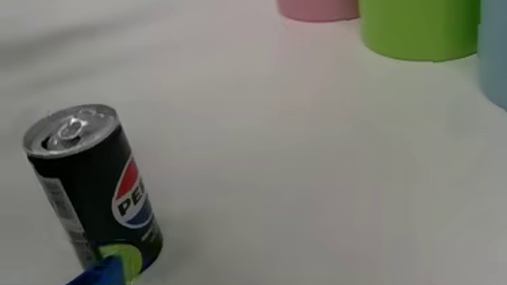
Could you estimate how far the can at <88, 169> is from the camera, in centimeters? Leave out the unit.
29
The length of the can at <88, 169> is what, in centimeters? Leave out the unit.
11
